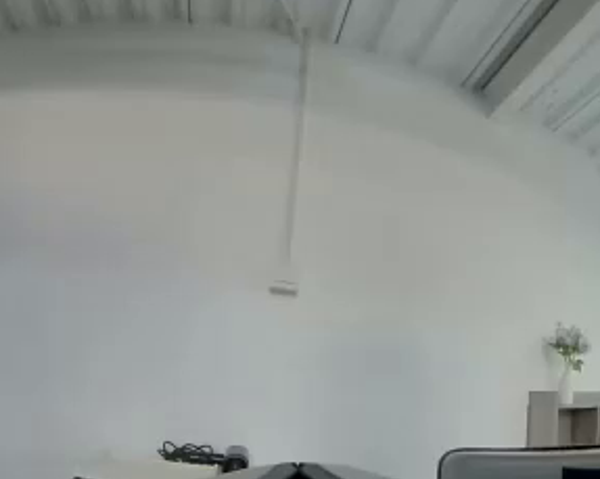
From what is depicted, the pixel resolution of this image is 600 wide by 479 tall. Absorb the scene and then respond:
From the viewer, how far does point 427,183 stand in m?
1.299

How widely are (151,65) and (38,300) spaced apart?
107.7cm

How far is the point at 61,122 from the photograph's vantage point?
110.5 cm

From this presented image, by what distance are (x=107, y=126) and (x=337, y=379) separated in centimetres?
124.9

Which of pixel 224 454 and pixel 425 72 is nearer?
pixel 224 454

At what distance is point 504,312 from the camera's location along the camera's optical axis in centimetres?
112.4

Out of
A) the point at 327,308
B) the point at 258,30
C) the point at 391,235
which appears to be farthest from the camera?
the point at 258,30

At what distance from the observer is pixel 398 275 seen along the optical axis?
1.086m

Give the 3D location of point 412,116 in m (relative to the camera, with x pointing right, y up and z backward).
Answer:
(0.525, 0.598, -1.463)

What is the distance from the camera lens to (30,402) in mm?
685

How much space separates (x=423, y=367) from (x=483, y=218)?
73.6 centimetres

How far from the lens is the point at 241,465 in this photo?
0.645 meters

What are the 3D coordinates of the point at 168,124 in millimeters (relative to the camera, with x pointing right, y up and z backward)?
(-496, 455, -1173)

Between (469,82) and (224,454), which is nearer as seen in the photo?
(224,454)

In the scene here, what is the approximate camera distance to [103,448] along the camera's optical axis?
0.679 meters

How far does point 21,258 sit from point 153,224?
1.554ft

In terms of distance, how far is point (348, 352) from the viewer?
93.5cm
